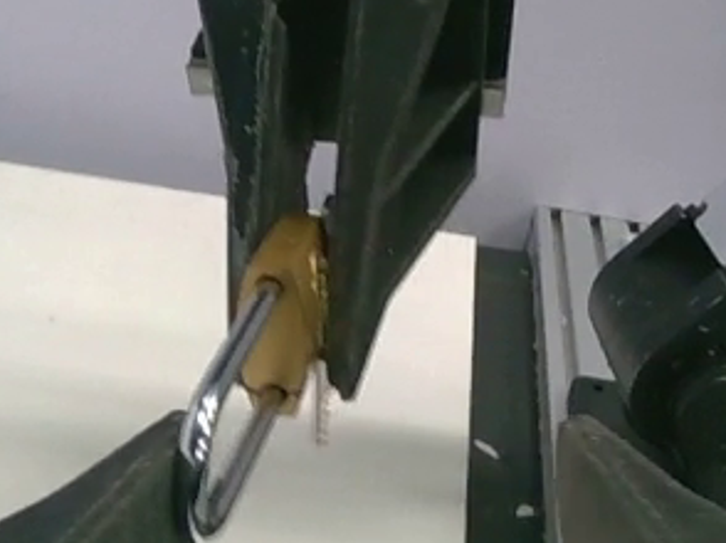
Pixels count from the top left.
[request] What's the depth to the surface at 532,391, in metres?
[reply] 0.567
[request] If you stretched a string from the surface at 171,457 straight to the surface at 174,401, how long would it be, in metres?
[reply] 0.384
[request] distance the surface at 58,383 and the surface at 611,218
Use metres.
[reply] 0.426
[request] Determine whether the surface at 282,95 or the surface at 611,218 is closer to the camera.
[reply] surface at 282,95
